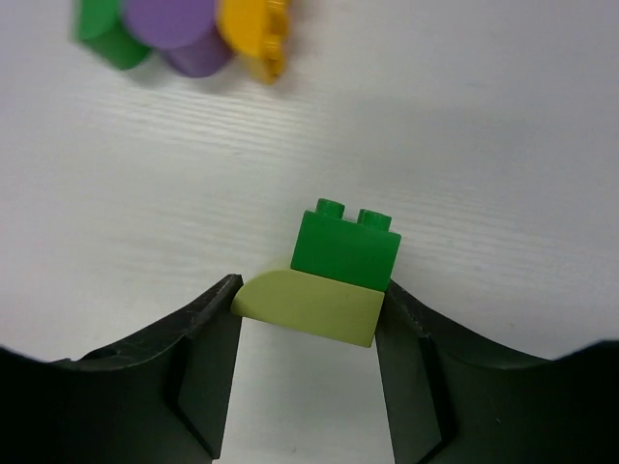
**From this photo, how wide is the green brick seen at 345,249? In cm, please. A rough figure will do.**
Probably around 2 cm.

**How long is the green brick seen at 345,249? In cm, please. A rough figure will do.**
It's about 3 cm long.

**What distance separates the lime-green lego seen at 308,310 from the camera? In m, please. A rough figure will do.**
About 0.12 m from the camera.

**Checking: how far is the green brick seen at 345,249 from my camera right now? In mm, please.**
121 mm.

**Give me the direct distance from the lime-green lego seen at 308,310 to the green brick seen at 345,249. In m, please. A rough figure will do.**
~0.02 m

